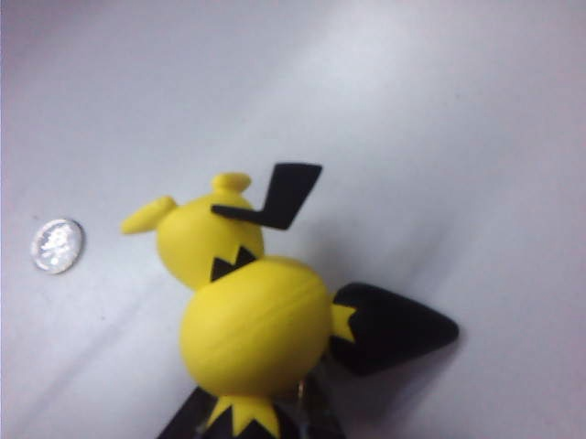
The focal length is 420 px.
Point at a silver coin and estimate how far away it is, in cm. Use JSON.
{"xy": [58, 242], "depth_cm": 13.6}
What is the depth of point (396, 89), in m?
0.12
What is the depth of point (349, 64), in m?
0.13
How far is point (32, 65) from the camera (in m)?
0.17
